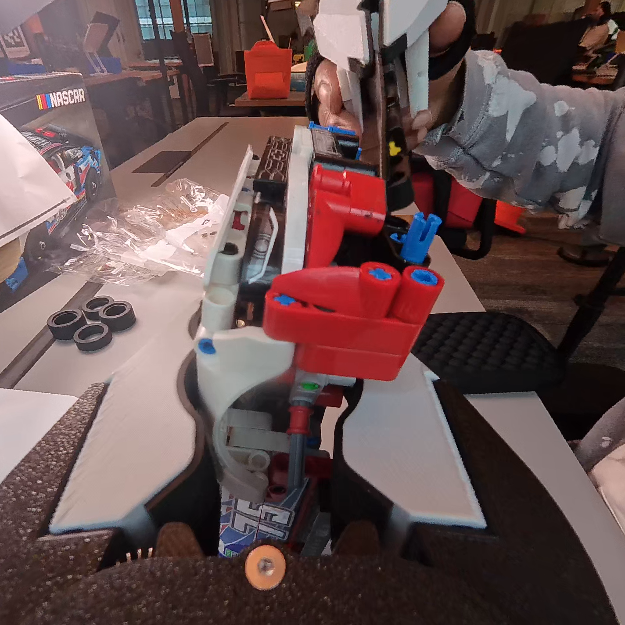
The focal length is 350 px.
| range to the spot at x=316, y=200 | 8.1 cm |
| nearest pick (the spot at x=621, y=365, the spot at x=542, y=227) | the spot at x=621, y=365 |
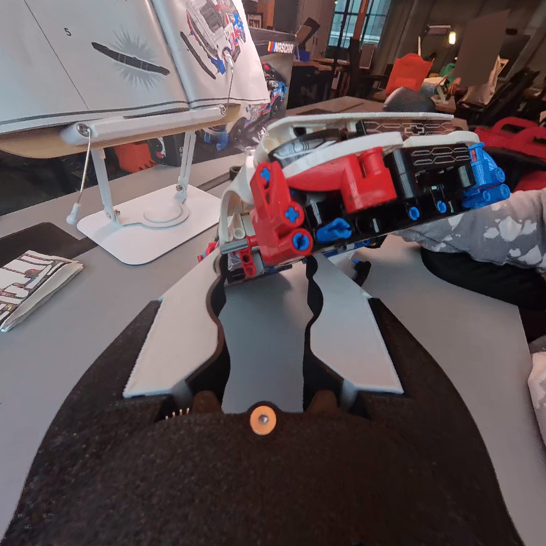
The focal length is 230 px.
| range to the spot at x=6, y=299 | 25.5 cm |
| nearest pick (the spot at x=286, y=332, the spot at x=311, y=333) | the spot at x=311, y=333 |
